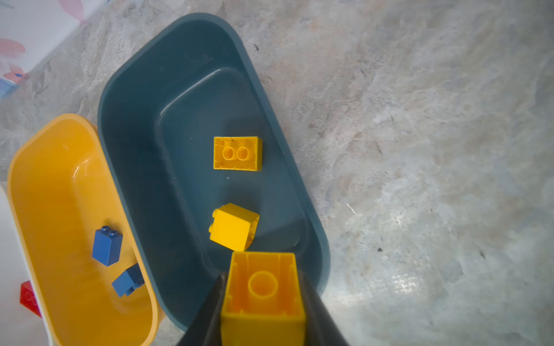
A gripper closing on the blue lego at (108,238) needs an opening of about 4 centimeters.
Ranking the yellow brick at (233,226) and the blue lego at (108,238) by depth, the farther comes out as the blue lego.
